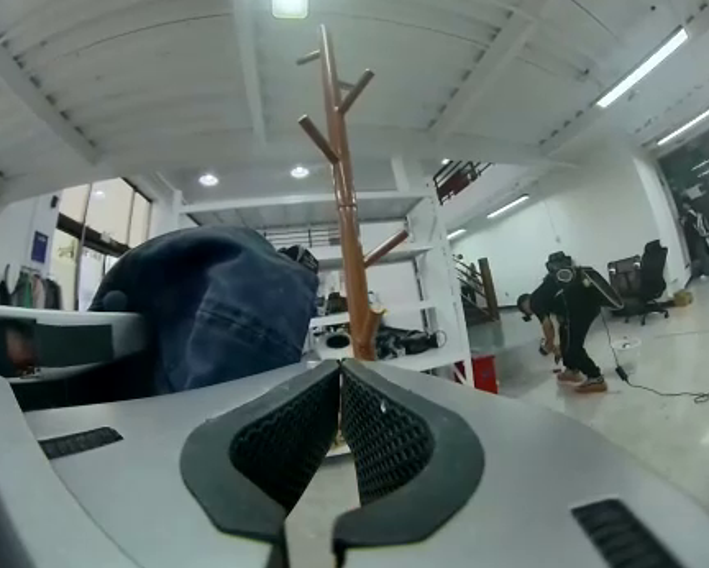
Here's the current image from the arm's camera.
**Question:** Depth reading at the point at x=292, y=45?
a) 1.74 m
b) 1.22 m
**Answer:** b

**Question:** camera to the point at x=473, y=368 distance pls
a) 3.34 m
b) 0.50 m
c) 1.77 m
d) 0.94 m
**Answer:** c

**Question:** Tell me the distance between the camera and the point at x=450, y=299.
a) 6.77 m
b) 3.68 m
c) 12.47 m
d) 2.00 m
**Answer:** d

**Question:** Between the point at x=292, y=45 and the point at x=450, y=299, what's the distance?
a) 3.30 m
b) 2.31 m
**Answer:** b

**Question:** How far away from the viewer does the point at x=506, y=274 sit?
a) 10.47 m
b) 5.14 m
c) 21.32 m
**Answer:** b

